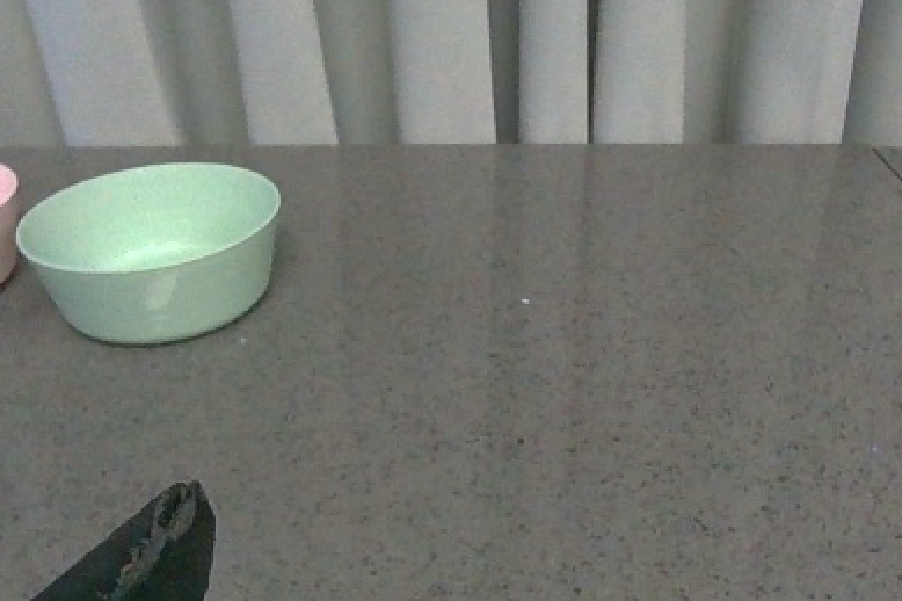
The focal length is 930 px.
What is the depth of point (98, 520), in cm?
32.0
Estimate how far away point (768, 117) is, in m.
0.629
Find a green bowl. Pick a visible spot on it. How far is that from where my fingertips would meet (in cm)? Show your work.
Where the fingertips would meet: pixel (555, 501), depth ~ 10.0 cm
Green bowl: pixel (154, 281), depth ~ 38.7 cm
Forward = object depth - fingertip depth = 38.7 - 10.0 = 28.7 cm
Right of the fingertips ~ -14.6 cm
Down from the fingertips ~ -2.8 cm
Straight-line distance = sqrt(forward**2 + right**2 + down**2) = sqrt(28.7**2 + (-14.6)**2 + (-2.8)**2) = 32.3 cm
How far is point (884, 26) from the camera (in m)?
0.608
